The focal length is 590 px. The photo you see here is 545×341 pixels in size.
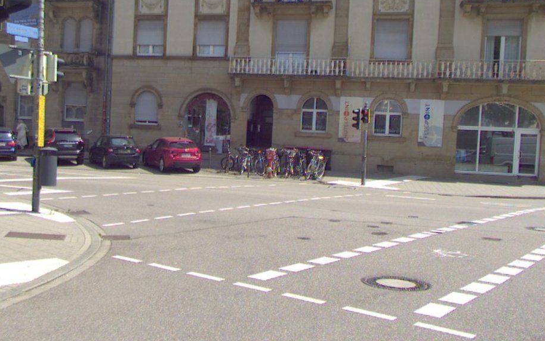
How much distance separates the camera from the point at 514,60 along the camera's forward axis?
28.5 m

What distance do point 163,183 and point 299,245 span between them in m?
11.0

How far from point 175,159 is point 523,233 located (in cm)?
1618

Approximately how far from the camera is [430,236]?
35.6ft

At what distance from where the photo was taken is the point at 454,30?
2971cm

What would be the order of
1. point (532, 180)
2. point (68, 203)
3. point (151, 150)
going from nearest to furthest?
point (68, 203)
point (151, 150)
point (532, 180)

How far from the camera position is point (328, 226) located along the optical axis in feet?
38.1

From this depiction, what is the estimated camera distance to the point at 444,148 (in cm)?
3003

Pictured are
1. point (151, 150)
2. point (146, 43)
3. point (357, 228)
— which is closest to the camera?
point (357, 228)

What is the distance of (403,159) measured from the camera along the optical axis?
30.3 m

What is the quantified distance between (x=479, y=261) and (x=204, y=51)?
82.7ft

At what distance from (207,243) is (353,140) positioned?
2223cm

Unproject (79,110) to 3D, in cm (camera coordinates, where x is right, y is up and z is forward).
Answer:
(-1133, 336, 3352)

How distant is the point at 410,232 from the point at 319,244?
2474 millimetres

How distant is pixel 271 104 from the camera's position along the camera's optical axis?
111 feet

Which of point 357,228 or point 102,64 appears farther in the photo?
point 102,64

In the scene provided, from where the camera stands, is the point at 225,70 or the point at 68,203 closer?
the point at 68,203

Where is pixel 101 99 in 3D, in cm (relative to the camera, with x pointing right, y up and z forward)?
(-964, 384, 3250)

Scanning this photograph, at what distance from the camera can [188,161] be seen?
25436 mm

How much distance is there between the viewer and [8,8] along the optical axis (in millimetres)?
6497

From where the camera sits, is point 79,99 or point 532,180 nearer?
point 532,180

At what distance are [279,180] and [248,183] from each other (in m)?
2.66

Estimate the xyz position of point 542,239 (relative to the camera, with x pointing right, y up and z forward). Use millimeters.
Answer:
(4612, -1135, 11024)
